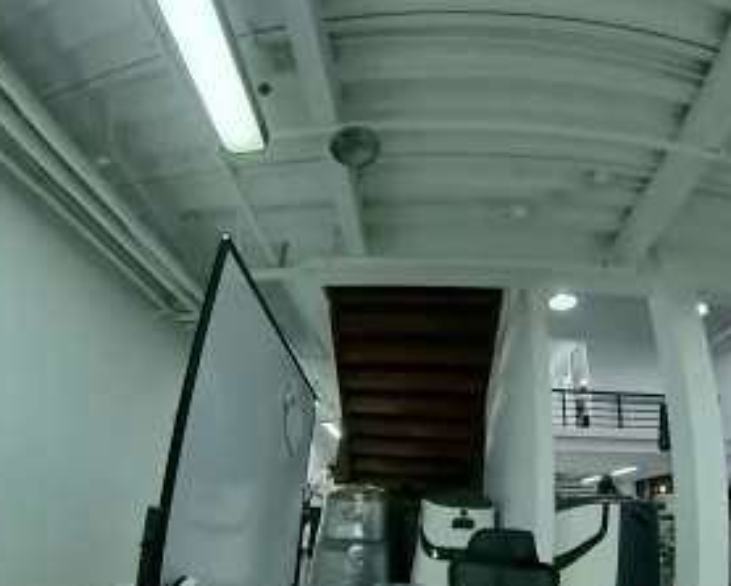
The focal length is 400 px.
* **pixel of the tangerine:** Tangerine not found.
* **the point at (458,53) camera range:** 1.56 m.
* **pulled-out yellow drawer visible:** Nope.
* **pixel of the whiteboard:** (259,427)
